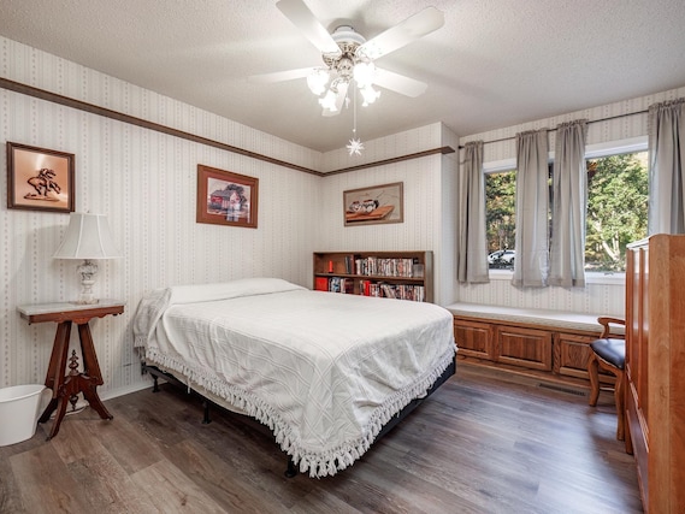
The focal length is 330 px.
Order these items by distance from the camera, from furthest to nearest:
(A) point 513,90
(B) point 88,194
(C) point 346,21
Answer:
(A) point 513,90
(B) point 88,194
(C) point 346,21

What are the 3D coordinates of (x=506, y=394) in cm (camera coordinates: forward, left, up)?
(286, -140, -118)

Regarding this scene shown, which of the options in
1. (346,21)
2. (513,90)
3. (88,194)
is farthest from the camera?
(513,90)

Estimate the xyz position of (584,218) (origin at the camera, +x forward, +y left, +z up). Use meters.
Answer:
(3.48, -2.49, 0.40)

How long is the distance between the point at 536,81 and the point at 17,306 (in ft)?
14.7

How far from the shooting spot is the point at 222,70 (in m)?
2.65

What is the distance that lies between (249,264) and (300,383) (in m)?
2.55

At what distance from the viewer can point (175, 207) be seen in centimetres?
315

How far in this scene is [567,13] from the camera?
209 cm

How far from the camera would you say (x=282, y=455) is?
1.92 metres

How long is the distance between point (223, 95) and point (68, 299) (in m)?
2.22

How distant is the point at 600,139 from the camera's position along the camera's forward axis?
135 inches

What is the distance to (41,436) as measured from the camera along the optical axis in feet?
6.79

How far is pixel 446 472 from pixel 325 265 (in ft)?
10.6

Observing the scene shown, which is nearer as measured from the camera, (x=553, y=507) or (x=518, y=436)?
(x=553, y=507)

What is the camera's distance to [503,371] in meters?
3.39

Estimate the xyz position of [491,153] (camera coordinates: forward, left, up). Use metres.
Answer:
(4.08, -1.82, 1.27)

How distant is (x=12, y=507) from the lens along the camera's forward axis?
1.48 m

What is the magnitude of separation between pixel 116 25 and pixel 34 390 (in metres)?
2.55

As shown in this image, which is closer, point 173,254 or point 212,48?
point 212,48

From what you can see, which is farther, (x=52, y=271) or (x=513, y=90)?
(x=513, y=90)

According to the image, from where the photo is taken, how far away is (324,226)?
4.88 m

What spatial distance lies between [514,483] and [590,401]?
4.63 feet
